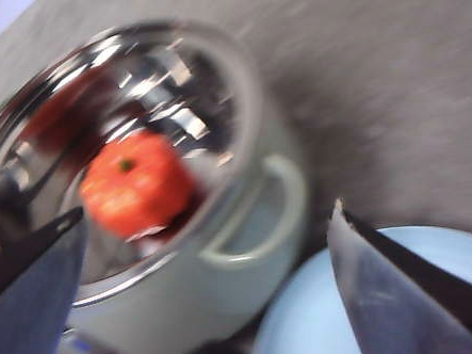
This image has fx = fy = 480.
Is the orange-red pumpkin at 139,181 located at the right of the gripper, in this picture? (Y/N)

N.

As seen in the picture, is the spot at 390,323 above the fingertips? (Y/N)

N.

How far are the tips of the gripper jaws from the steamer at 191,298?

Something like 16.5 centimeters.

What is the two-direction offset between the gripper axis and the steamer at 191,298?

The gripper should go 1.0 centimeters left and 12.2 centimeters down.

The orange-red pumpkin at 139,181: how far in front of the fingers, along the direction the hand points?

Around 18.7 centimeters forward.

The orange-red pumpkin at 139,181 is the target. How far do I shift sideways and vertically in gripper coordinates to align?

Move 4.9 centimeters left and 8.7 centimeters down.

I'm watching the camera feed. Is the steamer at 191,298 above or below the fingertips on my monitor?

In the frame, the steamer at 191,298 is below the fingertips.

